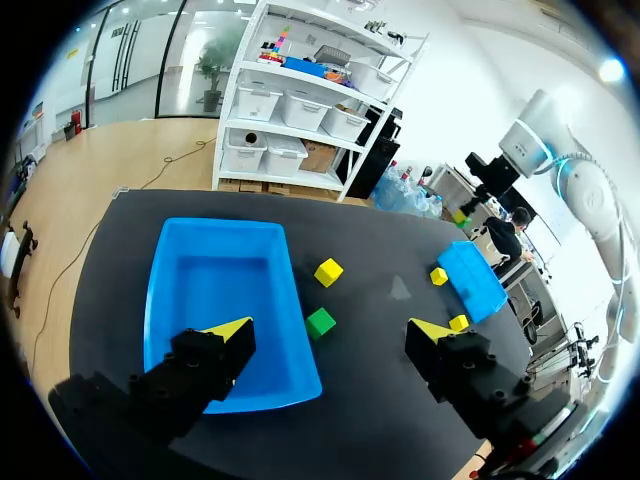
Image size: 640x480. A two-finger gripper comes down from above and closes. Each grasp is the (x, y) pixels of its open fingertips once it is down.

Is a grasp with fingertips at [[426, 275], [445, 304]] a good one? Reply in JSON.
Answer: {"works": false, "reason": "misses"}

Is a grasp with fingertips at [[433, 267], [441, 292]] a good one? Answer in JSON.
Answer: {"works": true}

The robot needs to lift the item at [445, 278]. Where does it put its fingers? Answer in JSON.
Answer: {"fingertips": [[429, 269], [443, 288]]}

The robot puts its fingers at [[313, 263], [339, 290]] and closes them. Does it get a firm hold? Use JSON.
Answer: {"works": true}

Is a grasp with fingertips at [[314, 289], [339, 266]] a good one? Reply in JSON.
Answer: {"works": true}

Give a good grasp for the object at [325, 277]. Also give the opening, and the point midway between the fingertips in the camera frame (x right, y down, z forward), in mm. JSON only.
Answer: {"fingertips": [[315, 265], [338, 286]], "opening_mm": 52, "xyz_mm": [-5, 53, 348]}

